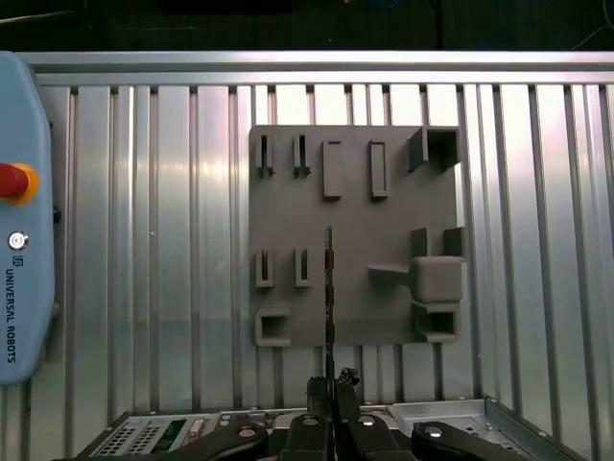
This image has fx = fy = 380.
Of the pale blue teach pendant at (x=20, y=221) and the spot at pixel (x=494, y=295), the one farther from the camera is the spot at pixel (x=494, y=295).
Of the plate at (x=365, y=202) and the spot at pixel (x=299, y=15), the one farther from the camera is the spot at pixel (x=299, y=15).
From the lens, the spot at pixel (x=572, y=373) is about 0.381m away.
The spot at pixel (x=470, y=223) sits 0.387m from the camera.
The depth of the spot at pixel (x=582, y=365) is 0.382m.
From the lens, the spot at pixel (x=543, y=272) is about 0.386m away.
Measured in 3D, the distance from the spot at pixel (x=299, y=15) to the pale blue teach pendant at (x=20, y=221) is 1.152m.
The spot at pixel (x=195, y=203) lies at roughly 0.376m from the camera.
